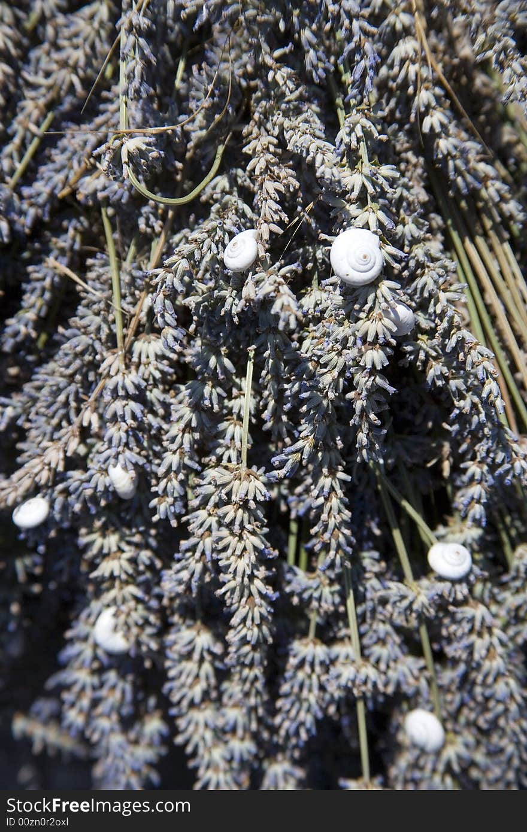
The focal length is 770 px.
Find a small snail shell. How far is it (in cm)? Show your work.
Pixel: (356, 256)
Endpoints: (354, 228), (359, 285)
Size in the image = sqrt((359 - 354)**2 + (285 - 228)**2) = 57 px
Real size ~ 1.3 cm
Depth = focal length * real size / size in the image = 770 * 1.3 / 57 = 17.6 cm
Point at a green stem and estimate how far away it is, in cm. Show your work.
Pixel: (411, 582)
Endpoints: (381, 477), (441, 717)
Size in the image = sqrt((441 - 381)**2 + (717 - 477)**2) = 247 px
Real size ~ 7.0 cm
Depth = focal length * real size / size in the image = 770 * 7.0 / 247 = 21.8 cm
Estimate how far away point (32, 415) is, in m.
0.228
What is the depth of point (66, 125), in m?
0.224
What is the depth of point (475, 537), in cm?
22.1
